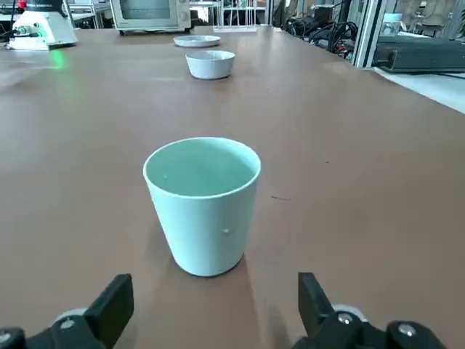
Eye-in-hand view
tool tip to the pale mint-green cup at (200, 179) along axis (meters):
0.079
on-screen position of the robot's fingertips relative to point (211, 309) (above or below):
above
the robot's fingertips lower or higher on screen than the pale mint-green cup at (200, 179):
lower
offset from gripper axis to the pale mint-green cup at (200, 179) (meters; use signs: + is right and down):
[-0.018, -0.042]
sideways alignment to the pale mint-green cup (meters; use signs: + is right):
-0.018
